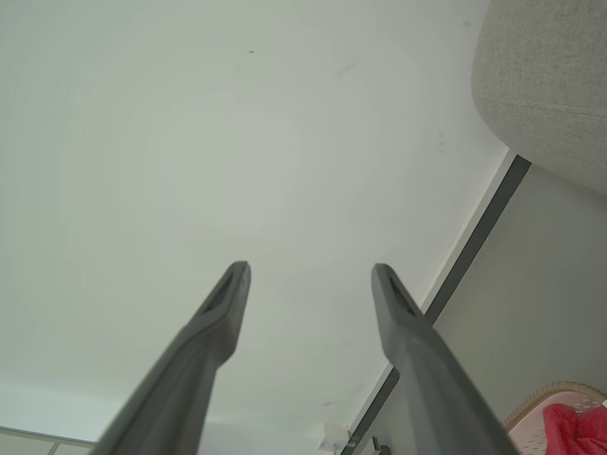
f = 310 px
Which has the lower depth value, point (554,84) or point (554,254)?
Point (554,84).
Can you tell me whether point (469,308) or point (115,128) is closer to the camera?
Point (115,128).
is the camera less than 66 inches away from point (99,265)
Yes.
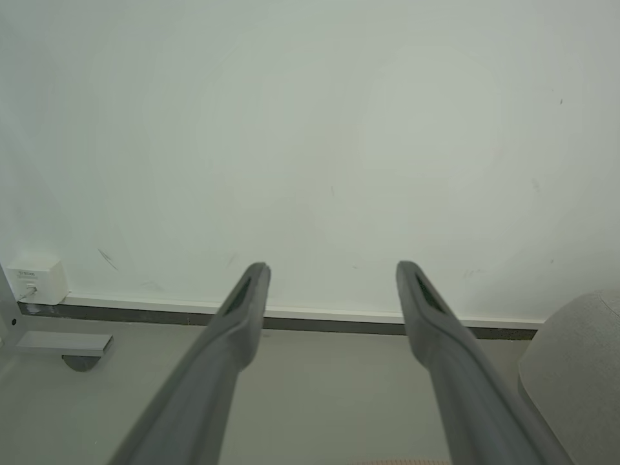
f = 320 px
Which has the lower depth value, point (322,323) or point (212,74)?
Point (212,74).
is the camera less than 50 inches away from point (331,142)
Yes.
